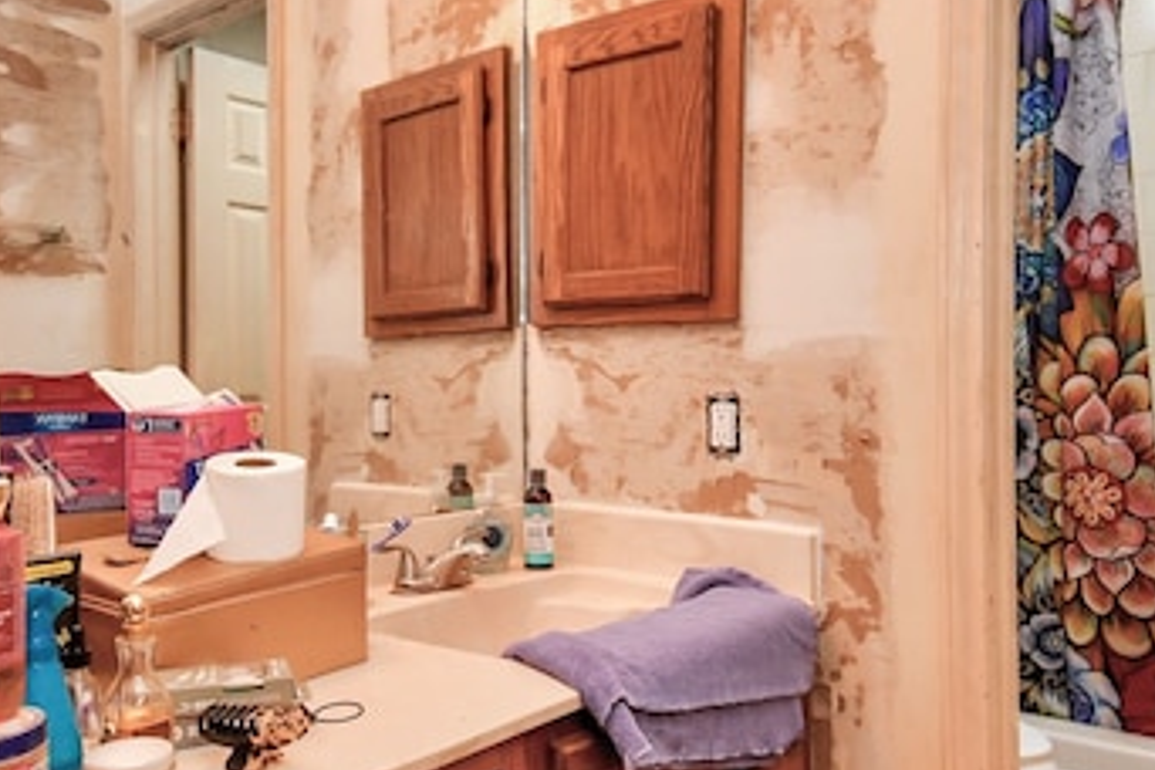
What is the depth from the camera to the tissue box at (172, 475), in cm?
116.0
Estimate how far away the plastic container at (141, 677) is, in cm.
88.7
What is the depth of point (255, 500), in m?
1.086
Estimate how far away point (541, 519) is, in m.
1.715
